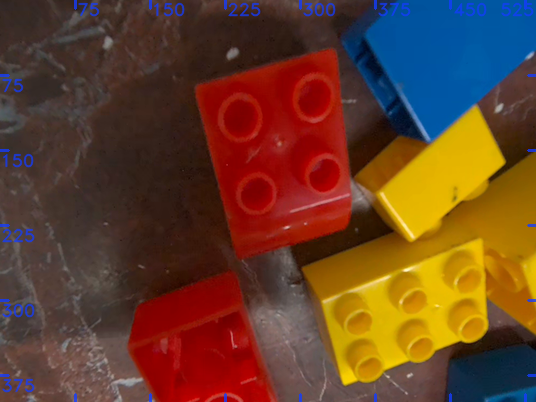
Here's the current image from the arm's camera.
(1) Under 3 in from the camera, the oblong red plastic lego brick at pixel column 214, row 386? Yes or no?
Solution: no
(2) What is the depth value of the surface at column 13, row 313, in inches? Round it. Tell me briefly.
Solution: I'd estimate 4 in.
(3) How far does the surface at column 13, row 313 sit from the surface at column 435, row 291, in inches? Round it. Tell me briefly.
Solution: That's roughly 5 in.
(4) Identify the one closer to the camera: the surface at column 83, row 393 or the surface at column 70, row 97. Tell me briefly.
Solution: The surface at column 70, row 97 is nearer.
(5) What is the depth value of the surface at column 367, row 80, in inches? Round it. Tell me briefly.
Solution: The depth is 4 in.
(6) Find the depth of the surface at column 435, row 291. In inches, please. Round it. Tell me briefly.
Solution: It's 4 in away.
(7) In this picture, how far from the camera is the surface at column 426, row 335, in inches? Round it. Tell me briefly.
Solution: That's 4 in.
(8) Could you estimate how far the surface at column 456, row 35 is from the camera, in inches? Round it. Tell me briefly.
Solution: Estimated at 4 in.
